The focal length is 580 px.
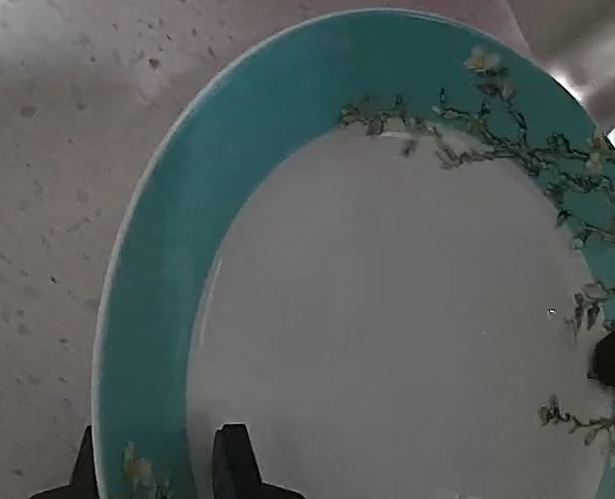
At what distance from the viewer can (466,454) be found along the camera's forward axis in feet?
0.611

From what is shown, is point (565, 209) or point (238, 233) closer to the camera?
point (238, 233)

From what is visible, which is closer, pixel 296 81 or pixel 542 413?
pixel 296 81

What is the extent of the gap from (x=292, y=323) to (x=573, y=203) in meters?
0.118

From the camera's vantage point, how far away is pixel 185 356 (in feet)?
0.431

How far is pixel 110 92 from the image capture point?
16.4 cm

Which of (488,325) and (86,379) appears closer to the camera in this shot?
(86,379)

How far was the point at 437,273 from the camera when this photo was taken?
18.4cm

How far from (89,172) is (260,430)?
0.280ft

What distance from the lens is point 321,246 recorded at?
0.161m

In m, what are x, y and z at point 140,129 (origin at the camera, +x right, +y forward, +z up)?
(-0.048, 0.165, 0.036)

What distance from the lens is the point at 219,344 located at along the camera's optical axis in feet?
0.459

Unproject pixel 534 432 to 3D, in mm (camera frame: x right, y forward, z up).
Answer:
(87, 197, -64)

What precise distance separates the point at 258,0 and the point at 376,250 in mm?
102

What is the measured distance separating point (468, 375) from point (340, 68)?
10.7 centimetres

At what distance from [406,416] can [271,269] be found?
0.067m

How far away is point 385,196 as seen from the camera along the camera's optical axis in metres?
0.172

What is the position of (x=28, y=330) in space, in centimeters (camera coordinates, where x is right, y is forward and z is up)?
(-7.2, 13.7, -2.0)

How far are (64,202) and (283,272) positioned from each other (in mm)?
63

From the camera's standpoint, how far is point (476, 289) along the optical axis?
19.2 cm

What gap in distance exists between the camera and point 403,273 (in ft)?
0.582
